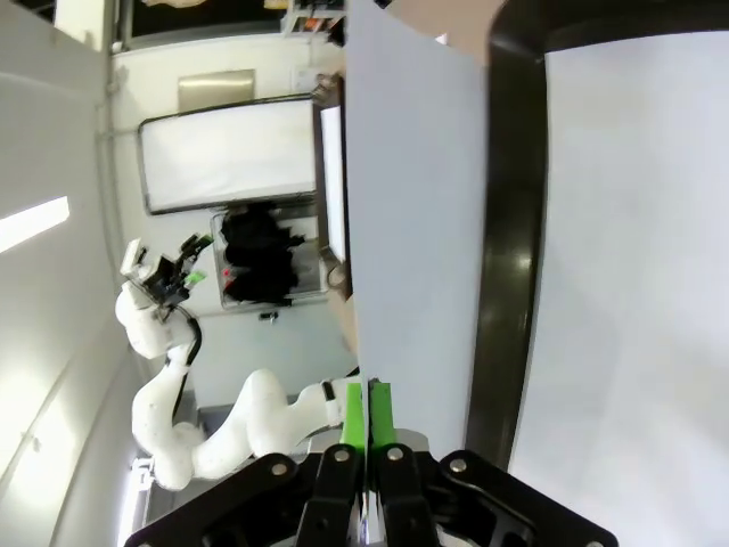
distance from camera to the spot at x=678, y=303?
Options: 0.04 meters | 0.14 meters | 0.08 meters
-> 0.14 meters
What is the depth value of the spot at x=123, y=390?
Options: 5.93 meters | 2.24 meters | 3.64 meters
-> 3.64 meters
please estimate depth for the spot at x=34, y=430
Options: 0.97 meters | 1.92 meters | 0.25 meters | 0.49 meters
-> 1.92 meters
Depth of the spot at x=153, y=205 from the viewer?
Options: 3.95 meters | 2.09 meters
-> 3.95 meters
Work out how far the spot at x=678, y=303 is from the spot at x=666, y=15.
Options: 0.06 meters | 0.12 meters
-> 0.12 meters
